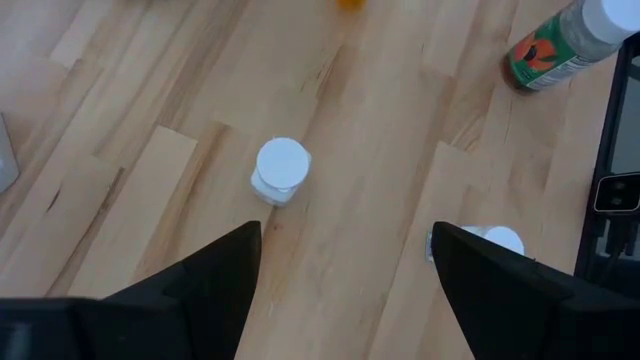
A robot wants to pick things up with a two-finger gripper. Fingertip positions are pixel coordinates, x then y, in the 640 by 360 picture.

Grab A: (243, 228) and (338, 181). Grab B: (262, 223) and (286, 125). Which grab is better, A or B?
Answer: B

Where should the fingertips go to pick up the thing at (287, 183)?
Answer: [[241, 167], [315, 180]]

